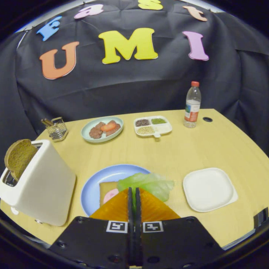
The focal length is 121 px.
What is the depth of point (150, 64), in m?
0.647
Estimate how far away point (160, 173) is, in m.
0.329
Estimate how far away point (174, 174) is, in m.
0.320
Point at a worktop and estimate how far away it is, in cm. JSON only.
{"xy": [195, 149], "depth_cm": 40.9}
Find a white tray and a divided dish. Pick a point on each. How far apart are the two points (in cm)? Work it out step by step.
White tray: at (208, 189), depth ≈ 25.1 cm
Divided dish: at (153, 126), depth ≈ 53.8 cm
Gap in the image plane ≈ 24.6 cm
Depth gap = 53.8 - 25.1 = 28.7 cm
Straight-line distance = sqrt(gap in the image plane^2 + depth gap^2) = sqrt(24.6^2 + 28.7^2) = 37.8 cm
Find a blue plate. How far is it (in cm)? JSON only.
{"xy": [94, 183], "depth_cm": 29.5}
